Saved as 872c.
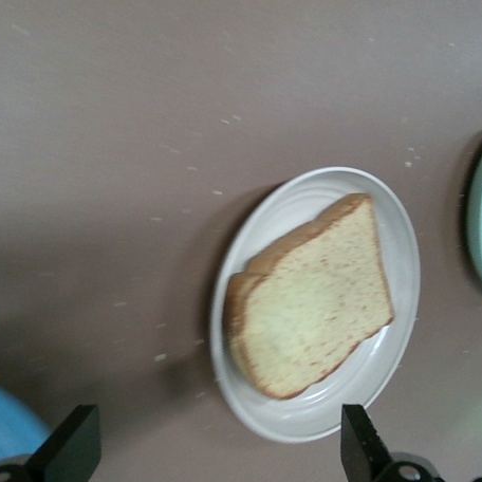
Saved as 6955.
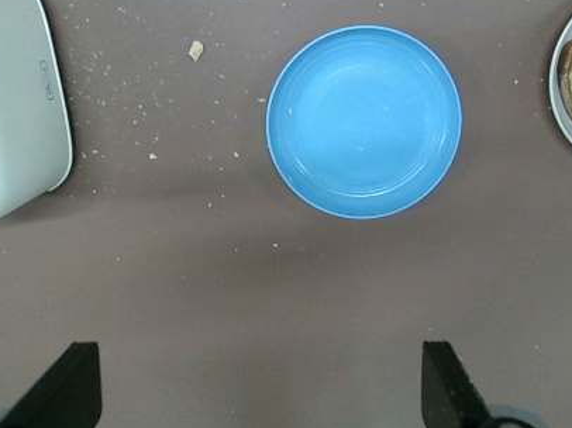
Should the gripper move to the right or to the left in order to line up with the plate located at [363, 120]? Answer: right
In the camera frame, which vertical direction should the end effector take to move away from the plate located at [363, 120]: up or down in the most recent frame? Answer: down
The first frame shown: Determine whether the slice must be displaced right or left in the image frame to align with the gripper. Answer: left
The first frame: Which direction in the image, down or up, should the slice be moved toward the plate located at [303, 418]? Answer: down
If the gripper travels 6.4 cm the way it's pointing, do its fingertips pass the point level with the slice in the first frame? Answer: no
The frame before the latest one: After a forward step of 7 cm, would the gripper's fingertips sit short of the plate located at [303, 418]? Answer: yes
